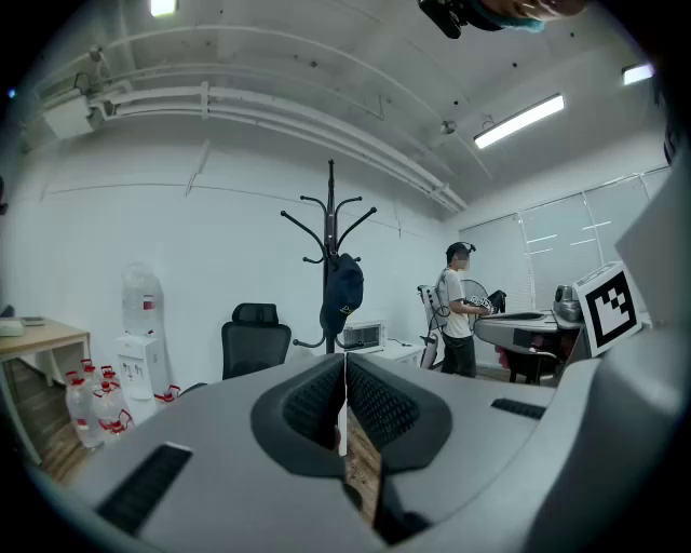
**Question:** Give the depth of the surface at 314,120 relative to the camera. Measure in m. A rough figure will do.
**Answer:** 1.2 meters

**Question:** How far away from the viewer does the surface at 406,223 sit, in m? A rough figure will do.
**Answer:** 2.4 meters

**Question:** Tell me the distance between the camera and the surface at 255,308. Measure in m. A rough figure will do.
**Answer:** 1.2 meters

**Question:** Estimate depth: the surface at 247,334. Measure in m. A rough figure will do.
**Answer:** 1.1 meters

